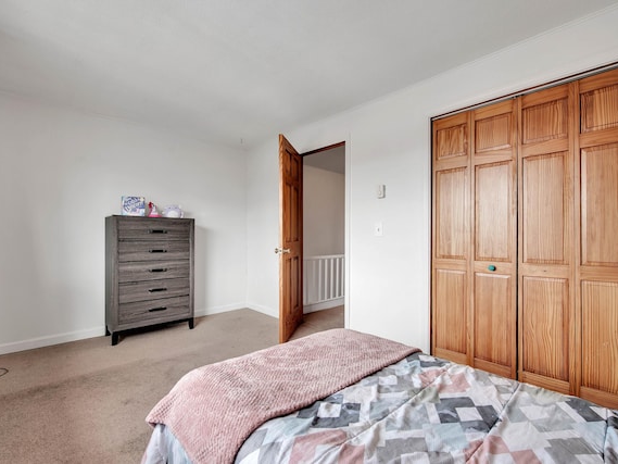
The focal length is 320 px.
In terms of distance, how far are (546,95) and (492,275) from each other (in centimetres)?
123

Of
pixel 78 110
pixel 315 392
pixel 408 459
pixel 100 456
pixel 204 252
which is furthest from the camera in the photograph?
pixel 204 252

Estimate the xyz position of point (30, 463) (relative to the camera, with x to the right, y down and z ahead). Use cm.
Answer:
(-133, 111, 159)

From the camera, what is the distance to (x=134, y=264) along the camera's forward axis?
3379mm

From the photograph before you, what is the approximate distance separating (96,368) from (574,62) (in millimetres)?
4013

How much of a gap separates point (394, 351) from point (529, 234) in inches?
53.3

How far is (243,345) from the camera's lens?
3.20 meters

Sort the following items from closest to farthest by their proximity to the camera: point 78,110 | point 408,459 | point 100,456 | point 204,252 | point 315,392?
point 408,459, point 315,392, point 100,456, point 78,110, point 204,252

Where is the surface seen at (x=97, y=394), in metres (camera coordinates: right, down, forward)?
(-1.44, 1.11, 2.24)

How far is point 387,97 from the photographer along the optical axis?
2925 mm

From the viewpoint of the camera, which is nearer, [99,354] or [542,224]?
[542,224]

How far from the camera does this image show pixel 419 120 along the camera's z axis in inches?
106

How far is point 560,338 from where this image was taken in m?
1.97

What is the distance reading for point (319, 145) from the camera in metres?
3.60

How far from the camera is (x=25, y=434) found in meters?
1.82

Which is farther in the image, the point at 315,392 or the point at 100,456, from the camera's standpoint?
the point at 100,456

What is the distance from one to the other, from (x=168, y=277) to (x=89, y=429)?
1.89 meters

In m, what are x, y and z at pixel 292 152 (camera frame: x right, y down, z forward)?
(-0.17, -0.87, 3.55)

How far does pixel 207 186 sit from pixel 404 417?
3.96 meters

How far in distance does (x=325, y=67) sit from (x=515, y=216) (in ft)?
5.77

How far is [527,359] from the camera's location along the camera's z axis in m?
2.09

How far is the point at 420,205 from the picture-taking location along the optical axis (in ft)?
8.67

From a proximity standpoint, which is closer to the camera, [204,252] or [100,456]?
[100,456]
